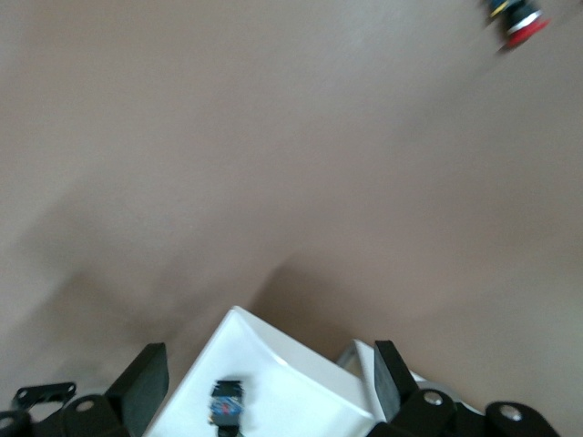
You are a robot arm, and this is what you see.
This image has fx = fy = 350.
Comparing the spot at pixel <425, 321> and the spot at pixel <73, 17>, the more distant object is the spot at pixel <425, 321>.
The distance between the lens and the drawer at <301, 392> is 43.6 cm.
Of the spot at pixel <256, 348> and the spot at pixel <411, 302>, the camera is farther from the spot at pixel <411, 302>.
